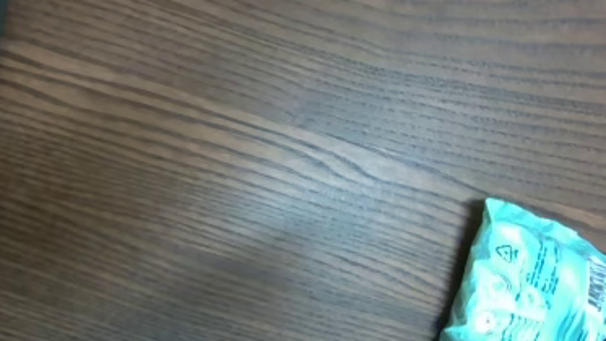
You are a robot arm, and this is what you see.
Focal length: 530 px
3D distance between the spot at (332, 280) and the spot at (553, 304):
0.105 m
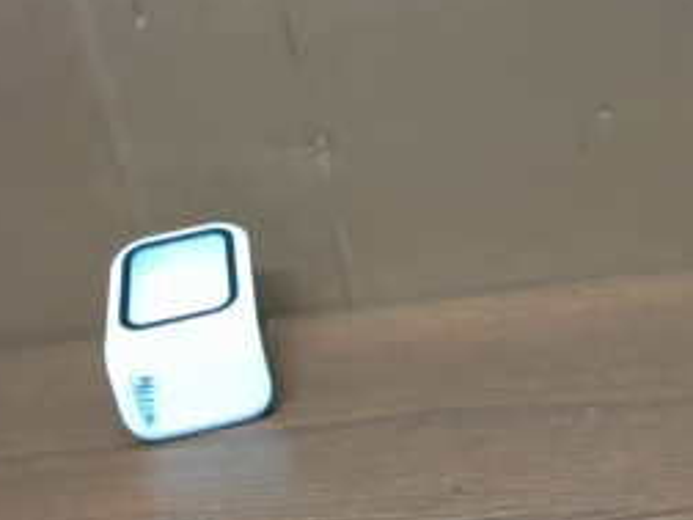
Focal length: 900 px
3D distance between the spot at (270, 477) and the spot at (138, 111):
0.304 m
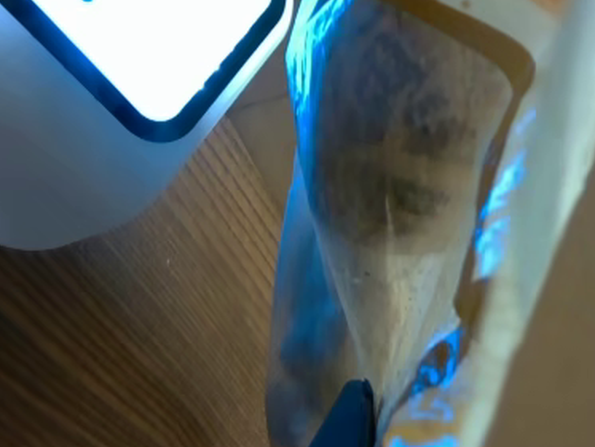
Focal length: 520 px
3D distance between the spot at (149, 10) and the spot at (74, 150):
0.046 m
